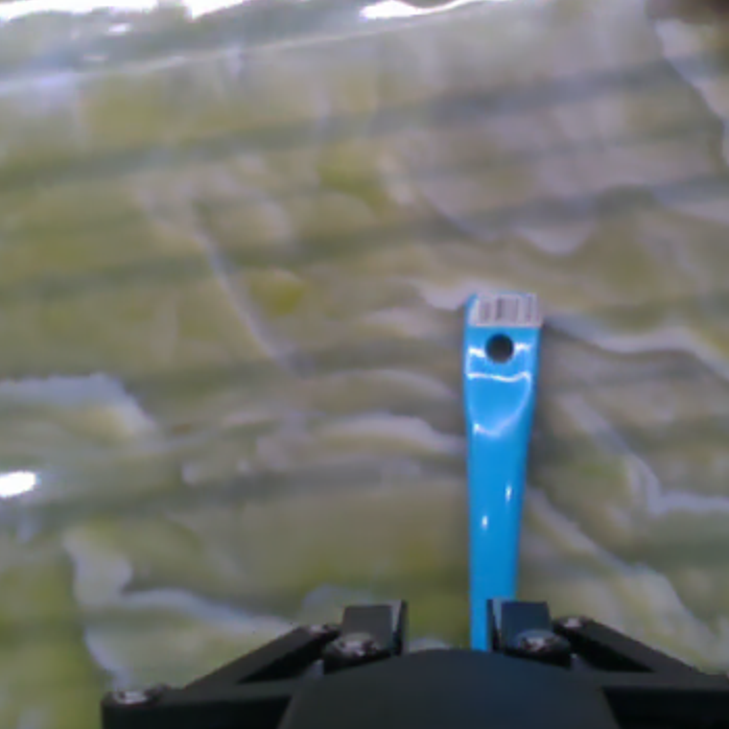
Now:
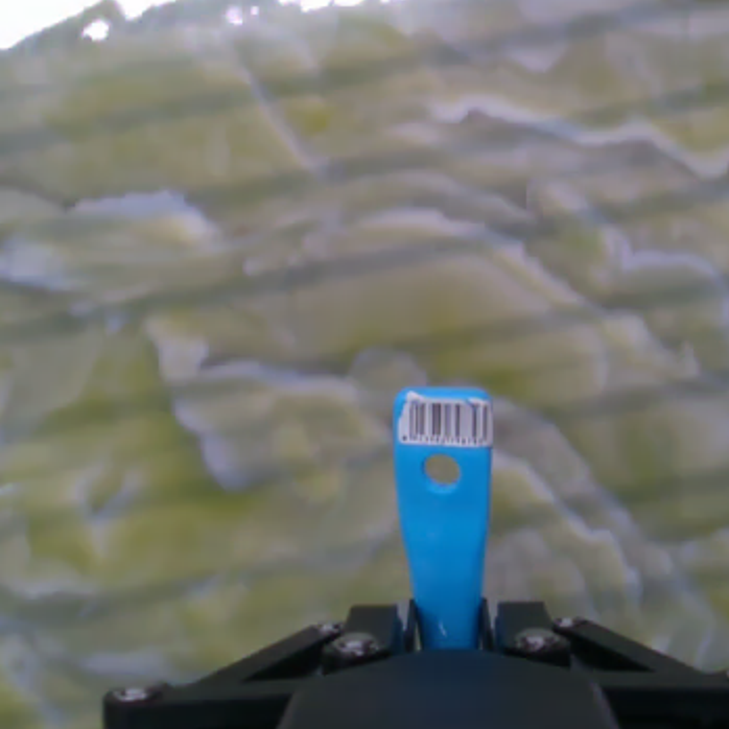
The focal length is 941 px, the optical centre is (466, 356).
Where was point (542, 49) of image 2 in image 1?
[563, 227]
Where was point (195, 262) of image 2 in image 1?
[126, 461]
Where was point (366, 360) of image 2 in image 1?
[321, 597]
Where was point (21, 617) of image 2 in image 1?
out of view
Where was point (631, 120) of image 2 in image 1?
[670, 323]
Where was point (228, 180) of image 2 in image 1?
[173, 366]
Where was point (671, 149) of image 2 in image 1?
[718, 363]
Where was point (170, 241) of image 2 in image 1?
[99, 434]
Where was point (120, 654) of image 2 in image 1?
out of view
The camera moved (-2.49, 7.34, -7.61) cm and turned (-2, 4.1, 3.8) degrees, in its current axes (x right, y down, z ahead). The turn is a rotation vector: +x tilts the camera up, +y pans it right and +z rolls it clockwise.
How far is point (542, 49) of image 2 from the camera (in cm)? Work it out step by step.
Same point in image 1: (563, 227)
Lens distortion: small
With the camera's turn undone = (563, 227) rotated by (2, -4.1, -3.8) degrees = (486, 190)
Shift in y = 190 − 49 = 141 px
Pixels from centre = 190 − 356 = -166 px
Depth = (focal length × move down − pixels from centre × move ahead) / shift = (941 × 7.34 − (-166) × (-7.61)) / 141 = (6906.94 − 1263.26) / 141 = 5643.68 / 141 = 40.0 cm
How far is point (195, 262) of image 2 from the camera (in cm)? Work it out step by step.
Same point in image 1: (126, 461)
Lens distortion: small
With the camera's turn undone = (126, 461) rotated by (2, -4.1, -3.8) degrees = (56, 456)
Shift in y = 456 − 262 = 194 px
Pixels from centre = 456 − 356 = 100 px
Depth = (focal length × move down − pixels from centre × move ahead) / shift = (941 × 7.34 − 100 × (-7.61)) / 194 = (6906.94 − (-761)) / 194 = 7667.94 / 194 = 39.5 cm
